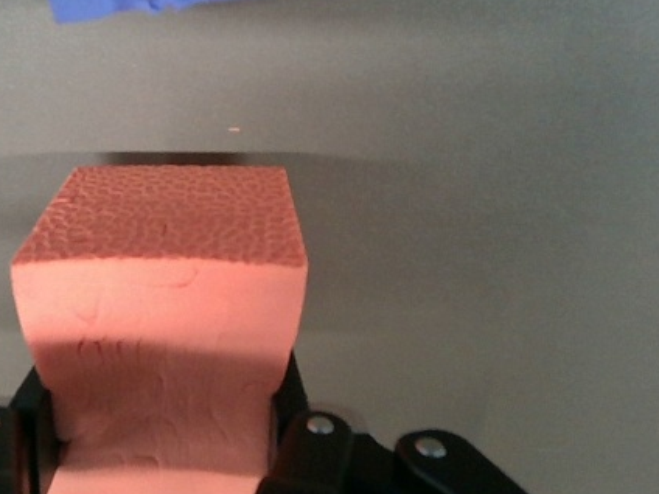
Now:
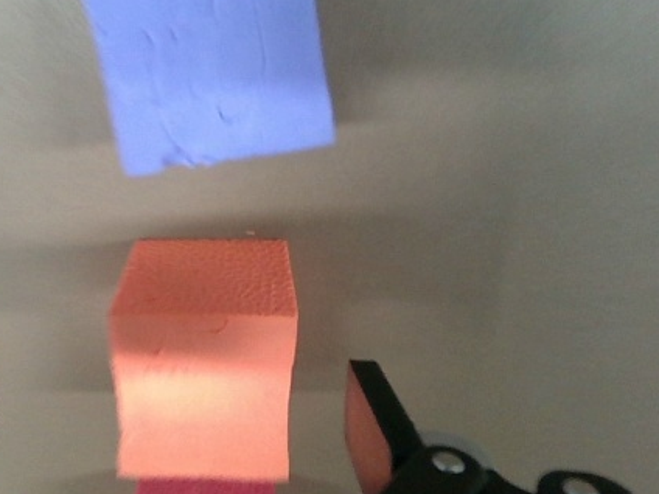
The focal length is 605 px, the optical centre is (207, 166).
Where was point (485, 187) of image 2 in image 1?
[537, 81]
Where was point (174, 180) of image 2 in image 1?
[139, 63]
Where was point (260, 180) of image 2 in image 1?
[250, 65]
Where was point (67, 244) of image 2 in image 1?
[1, 144]
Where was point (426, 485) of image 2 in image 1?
on the gripper
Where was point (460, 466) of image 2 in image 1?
on the gripper
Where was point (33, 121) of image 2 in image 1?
out of view
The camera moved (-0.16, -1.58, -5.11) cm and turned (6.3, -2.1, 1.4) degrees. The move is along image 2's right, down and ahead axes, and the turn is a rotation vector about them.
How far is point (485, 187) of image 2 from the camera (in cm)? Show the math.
In image 1: (537, 81)
Lens distortion: small
With the camera's turn undone = (537, 81) rotated by (-6.3, 2.1, -1.4) degrees = (561, 139)
Disparity in x = 561 − 485 = 76 px
Pixels from centre = 561 − 207 = 354 px
Depth = (focal length × move right − pixels from centre × move ahead) ÷ disparity = (605 × (-0.16) − 354 × (-5.11)) ÷ 76 = (-96.8 − (-1808.94)) ÷ 76 = 1712.14 ÷ 76 = 22.5 cm
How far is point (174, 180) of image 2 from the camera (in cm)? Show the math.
In image 1: (139, 63)
Lens distortion: small
With the camera's turn undone = (139, 63) rotated by (-6.3, 2.1, -1.4) degrees = (160, 132)
Disparity in y = 132 − 180 = -48 px
Pixels from centre = 132 − 166 = -34 px
Depth = (focal length × move down − pixels from centre × move ahead) ÷ disparity = (605 × (-1.58) − (-34) × (-5.11)) ÷ (-48) = (-955.9 − 173.74) ÷ (-48) = -1129.64 ÷ (-48) = 23.5 cm
